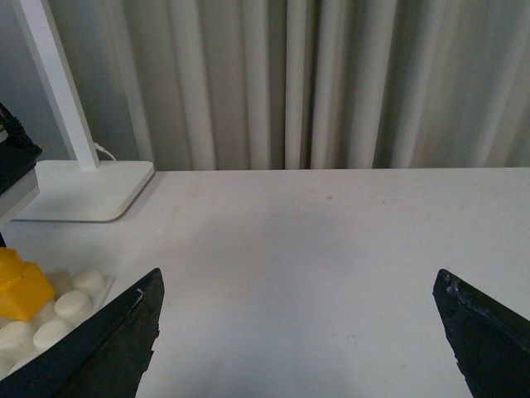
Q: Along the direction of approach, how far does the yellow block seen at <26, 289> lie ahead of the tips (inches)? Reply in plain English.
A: Projected onto the approach axis, the distance from the fingertips to the yellow block seen at <26, 289> comes to 4.9 inches.
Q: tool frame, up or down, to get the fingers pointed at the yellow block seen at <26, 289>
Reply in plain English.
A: To aim directly at the yellow block seen at <26, 289>, the end effector must shift, in its own frame, down.
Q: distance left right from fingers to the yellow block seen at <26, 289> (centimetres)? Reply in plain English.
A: The off-center distance of the yellow block seen at <26, 289> from the gripper centerline is 20.8 centimetres left.
